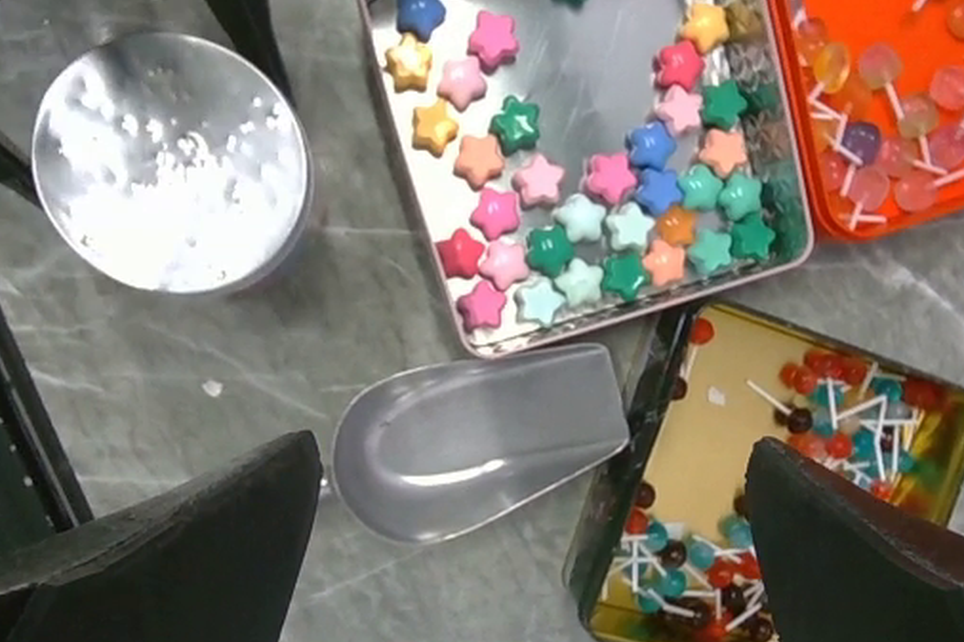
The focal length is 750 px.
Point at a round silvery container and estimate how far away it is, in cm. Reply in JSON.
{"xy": [168, 151], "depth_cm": 24.3}
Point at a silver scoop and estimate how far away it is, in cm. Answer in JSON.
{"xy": [444, 446], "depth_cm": 37.8}
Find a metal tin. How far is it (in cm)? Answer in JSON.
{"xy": [583, 61], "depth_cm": 36.3}
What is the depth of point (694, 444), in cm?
39.8
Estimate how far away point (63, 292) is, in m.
0.34
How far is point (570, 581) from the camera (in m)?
0.38
